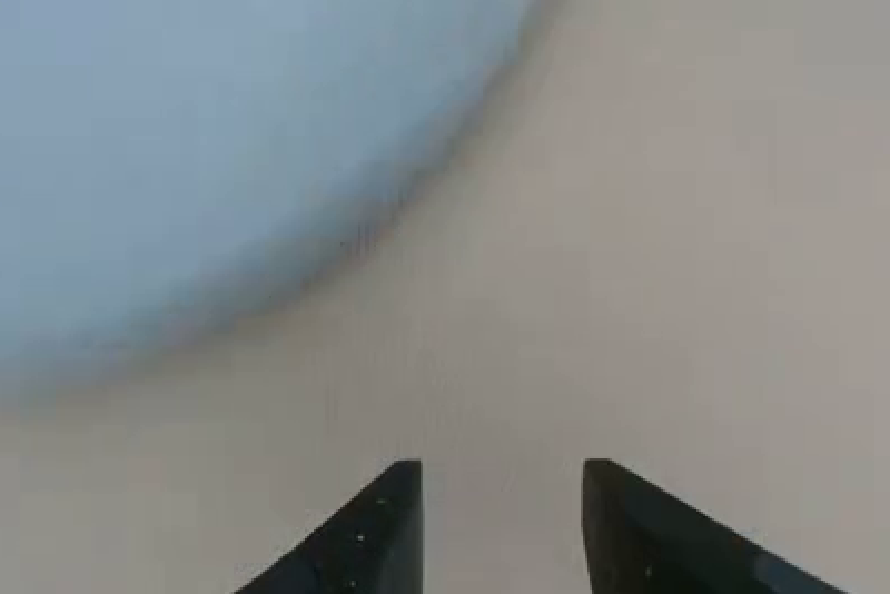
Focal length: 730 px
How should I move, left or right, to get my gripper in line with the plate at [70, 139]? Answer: left
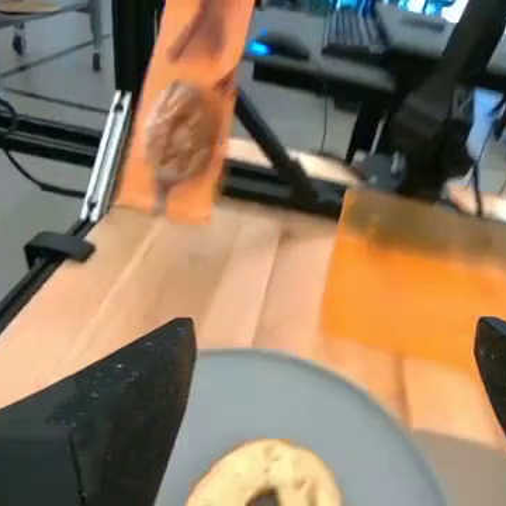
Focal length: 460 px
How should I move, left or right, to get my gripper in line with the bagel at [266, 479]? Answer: left
